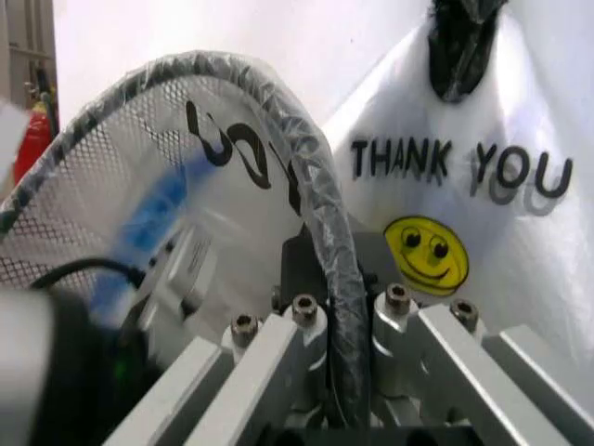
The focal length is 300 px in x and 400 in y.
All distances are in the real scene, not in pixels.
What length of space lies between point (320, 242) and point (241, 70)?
66 mm

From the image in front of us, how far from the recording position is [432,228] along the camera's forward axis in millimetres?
351

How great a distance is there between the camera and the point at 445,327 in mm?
75

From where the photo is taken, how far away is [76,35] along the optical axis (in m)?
0.608

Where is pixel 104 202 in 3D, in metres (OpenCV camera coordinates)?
(-0.111, -0.011, 0.172)

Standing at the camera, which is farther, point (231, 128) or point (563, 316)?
point (563, 316)

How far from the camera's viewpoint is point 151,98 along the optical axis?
150mm

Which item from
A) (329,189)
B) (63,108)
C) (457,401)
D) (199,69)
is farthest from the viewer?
(63,108)

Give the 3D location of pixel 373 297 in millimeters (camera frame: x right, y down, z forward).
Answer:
(25, 17, 97)

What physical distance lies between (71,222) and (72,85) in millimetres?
621

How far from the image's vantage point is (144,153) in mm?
163

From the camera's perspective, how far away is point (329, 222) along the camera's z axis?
0.102 meters

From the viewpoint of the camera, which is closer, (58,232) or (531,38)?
(58,232)

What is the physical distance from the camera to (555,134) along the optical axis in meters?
0.261

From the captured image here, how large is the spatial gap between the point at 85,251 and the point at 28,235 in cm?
2.8

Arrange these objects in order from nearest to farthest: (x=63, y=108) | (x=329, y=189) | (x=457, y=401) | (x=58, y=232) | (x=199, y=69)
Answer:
(x=457, y=401), (x=329, y=189), (x=199, y=69), (x=58, y=232), (x=63, y=108)

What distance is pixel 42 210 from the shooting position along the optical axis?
0.165m

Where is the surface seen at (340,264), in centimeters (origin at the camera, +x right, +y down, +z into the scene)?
(1.4, 0.9, 9.8)

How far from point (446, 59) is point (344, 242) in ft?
0.964

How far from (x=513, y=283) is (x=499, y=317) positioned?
28 mm

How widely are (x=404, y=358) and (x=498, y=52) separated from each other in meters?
0.309

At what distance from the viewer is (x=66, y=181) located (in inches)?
6.51

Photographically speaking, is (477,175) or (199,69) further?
(477,175)
